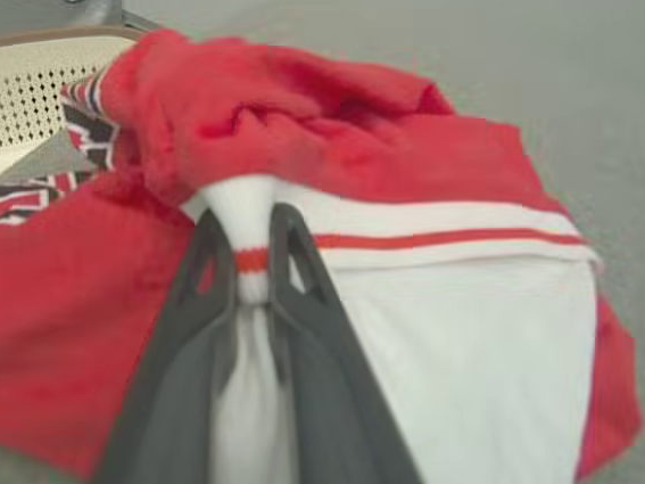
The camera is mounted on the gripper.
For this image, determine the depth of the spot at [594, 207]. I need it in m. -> 0.251
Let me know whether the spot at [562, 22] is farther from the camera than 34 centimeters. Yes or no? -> yes
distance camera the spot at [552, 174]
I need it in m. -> 0.260
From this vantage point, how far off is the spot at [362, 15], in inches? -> 13.6
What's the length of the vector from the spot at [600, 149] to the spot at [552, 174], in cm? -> 4.3
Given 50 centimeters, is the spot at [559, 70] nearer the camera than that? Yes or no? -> yes
